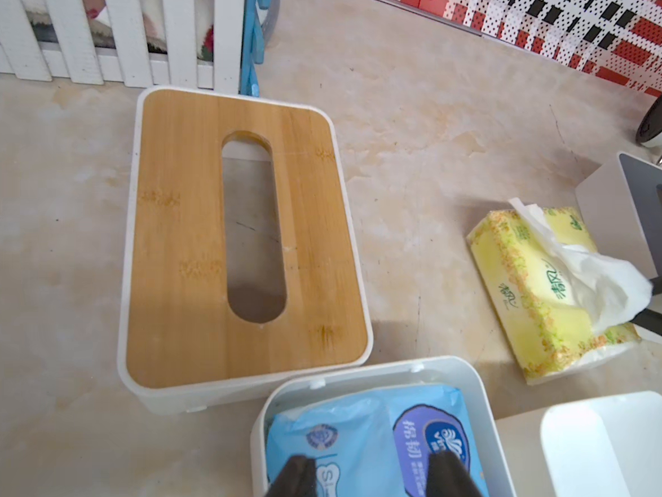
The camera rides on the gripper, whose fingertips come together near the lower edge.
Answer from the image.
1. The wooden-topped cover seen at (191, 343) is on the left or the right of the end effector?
left
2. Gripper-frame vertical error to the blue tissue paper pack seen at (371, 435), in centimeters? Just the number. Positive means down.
6.4
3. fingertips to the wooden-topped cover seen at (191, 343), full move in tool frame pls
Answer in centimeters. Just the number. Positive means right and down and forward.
-8.2, 2.4, 8.0
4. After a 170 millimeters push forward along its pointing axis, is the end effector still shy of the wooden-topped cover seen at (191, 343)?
No
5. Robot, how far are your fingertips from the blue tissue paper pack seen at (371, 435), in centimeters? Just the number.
9.1
